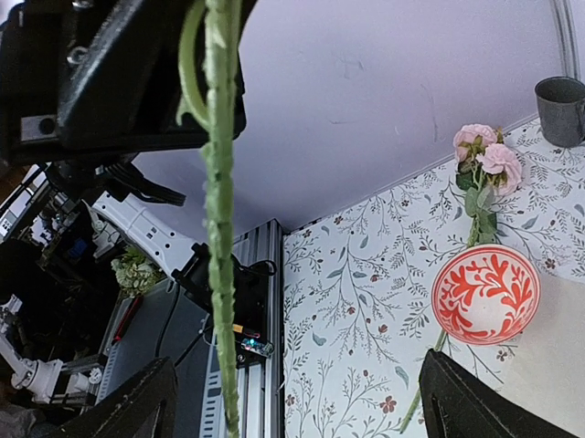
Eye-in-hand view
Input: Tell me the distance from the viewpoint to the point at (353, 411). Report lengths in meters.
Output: It's roughly 0.302m from the lens.
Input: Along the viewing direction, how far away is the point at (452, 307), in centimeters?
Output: 29.9cm, roughly.
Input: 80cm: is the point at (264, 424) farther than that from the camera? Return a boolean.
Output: false
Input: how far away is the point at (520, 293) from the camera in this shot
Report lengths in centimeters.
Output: Maybe 26.0cm.
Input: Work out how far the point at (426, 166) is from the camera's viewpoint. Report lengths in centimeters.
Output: Depth: 58.4cm.
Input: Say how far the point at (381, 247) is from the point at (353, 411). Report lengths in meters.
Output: I get 0.238m.
